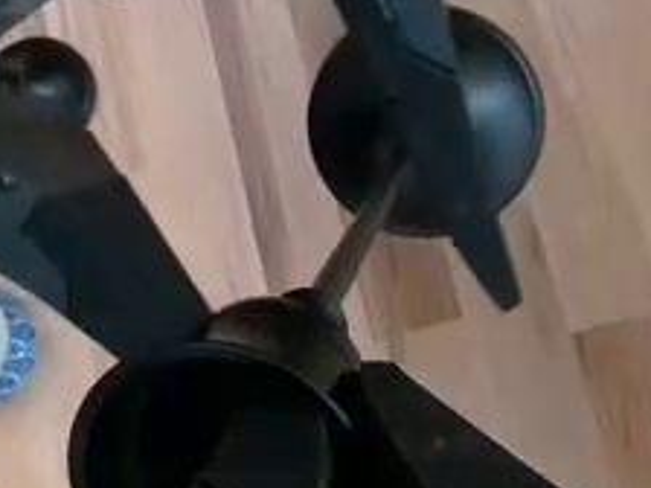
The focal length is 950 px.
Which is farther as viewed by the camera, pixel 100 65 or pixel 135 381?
pixel 100 65

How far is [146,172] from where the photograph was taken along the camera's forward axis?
1.600 feet

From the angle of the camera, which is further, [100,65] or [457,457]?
[100,65]

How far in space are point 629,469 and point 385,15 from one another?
1.112 feet

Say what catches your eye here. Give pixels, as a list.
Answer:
- held candlestick [201, 425]

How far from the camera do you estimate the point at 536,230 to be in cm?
44.9

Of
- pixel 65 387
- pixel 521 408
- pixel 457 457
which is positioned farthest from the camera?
pixel 65 387

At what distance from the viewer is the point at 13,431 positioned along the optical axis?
0.474 meters

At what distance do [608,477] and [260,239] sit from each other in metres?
0.195

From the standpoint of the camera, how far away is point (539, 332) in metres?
0.440

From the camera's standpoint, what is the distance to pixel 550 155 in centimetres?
45.4

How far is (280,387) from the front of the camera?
95mm

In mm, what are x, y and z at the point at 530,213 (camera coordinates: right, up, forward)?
(96, 15, 451)

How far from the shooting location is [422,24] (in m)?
0.138

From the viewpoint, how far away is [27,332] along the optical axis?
0.458 m

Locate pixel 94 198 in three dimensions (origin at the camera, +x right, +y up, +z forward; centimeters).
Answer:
(-3.7, 0.7, 14.9)

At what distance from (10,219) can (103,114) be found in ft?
1.213

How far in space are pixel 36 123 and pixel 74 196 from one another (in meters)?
0.020
